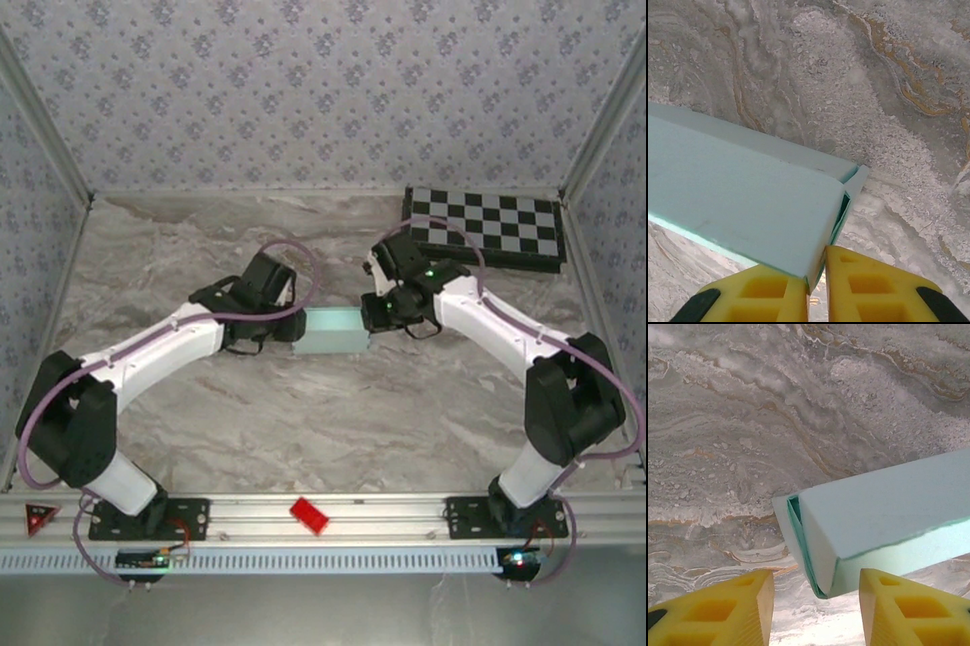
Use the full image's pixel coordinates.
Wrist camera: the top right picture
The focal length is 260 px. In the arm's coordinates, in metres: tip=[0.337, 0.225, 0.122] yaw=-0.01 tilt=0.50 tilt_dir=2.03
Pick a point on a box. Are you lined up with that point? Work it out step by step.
Box: at (726, 193)
Spot straight below the gripper: (851, 207)
Offset right in the image: about -0.025 m
Offset up in the image: about 0.025 m
Image right, in the arm's axes = (cos(yaw), sin(yaw)) = (cos(-0.01), sin(-0.01)) = (1.000, -0.010)
Image up, in the arm's axes = (-sin(yaw), cos(yaw)) = (0.010, 1.000)
Move = offset right * image right + offset up * image up = -0.025 * (1.000, -0.010) + 0.025 * (0.010, 1.000) = (-0.025, 0.025) m
Goal = tip + move = (0.337, 0.225) + (-0.025, 0.025) = (0.312, 0.250) m
Length of the move = sqrt((-0.025)^2 + 0.025^2) = 0.035 m
Lined up (within 0.02 m)? 0.035 >= 0.02, so no
